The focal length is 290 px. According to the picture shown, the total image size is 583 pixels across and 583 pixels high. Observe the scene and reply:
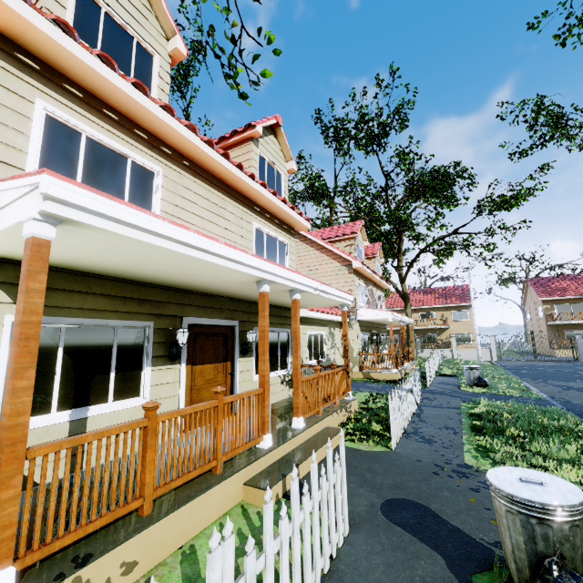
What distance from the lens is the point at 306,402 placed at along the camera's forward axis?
630 centimetres

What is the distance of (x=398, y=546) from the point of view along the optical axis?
3141 millimetres

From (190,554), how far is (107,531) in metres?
0.88

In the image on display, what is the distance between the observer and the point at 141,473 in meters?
3.04

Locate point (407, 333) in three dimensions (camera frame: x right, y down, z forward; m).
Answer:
(11.57, 4.22, 29.03)

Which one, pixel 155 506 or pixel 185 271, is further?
pixel 185 271

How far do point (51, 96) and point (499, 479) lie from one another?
7.13m

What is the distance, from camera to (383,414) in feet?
27.1

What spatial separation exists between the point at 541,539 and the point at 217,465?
11.0 feet

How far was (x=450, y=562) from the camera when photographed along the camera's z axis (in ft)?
9.50

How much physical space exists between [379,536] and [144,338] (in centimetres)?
446

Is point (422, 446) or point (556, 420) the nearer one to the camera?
point (422, 446)

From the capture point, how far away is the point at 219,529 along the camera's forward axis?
3387mm

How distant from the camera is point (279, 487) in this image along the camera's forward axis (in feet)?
13.3

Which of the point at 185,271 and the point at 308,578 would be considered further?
the point at 185,271

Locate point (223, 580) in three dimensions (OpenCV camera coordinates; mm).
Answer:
(-392, 1671, 1685)

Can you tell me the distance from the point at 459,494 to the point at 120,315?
578 cm

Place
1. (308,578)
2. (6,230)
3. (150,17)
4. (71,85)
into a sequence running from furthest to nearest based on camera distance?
1. (150,17)
2. (71,85)
3. (6,230)
4. (308,578)

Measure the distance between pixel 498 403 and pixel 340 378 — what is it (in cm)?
536

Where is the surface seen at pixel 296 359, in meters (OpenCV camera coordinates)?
(0.10, 1.41, 6.04)

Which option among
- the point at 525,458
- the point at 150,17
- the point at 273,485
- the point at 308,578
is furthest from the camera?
the point at 150,17

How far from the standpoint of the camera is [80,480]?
375 centimetres

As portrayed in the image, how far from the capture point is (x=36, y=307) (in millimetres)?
2330
